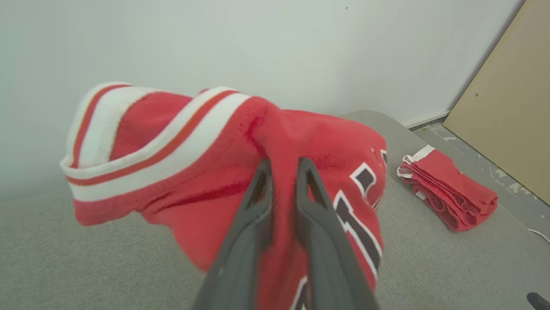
Depth estimate for the surface at <90, 279>, please. (Unit: centimetres)
=> about 30.0 centimeters
What is the depth value of the surface at <455, 200>, in centimetres?
=> about 44.0 centimeters
Tell me the distance from the viewpoint to the surface at <382, 279>. (Unit: centimetres)
=> about 35.4 centimeters
